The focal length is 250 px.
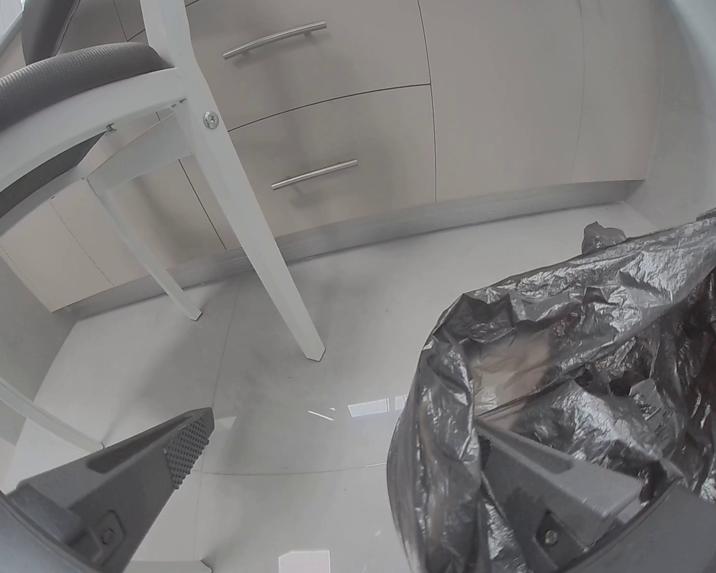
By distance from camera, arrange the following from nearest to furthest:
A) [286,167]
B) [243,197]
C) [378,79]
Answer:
[243,197] < [378,79] < [286,167]

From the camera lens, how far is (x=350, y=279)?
535 millimetres

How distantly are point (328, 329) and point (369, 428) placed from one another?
0.622 feet

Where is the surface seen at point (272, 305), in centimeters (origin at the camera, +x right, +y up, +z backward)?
(-18.1, -4.1, -51.1)

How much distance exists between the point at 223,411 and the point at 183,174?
1.397ft

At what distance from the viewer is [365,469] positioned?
0.894 feet

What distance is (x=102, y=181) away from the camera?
233mm

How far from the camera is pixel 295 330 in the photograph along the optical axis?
0.342 meters

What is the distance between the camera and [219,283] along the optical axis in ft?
1.959

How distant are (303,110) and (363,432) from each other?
1.600 ft

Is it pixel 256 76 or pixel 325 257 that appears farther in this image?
pixel 325 257

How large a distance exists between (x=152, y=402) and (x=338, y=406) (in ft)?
1.220

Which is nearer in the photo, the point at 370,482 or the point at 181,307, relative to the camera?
the point at 370,482

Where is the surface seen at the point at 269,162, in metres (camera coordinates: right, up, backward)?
(-0.148, 0.217, -0.390)

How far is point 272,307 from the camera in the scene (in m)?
0.506

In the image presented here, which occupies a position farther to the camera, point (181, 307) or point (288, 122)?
point (181, 307)

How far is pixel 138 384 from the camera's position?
39.0cm

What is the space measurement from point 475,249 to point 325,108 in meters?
0.420

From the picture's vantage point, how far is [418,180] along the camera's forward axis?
18.14 inches

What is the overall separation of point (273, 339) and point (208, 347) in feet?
0.486

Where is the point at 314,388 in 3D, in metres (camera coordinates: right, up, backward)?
(-0.065, -0.156, -0.364)

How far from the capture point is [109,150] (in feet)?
0.947

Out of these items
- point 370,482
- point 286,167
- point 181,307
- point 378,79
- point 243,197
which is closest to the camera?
point 243,197
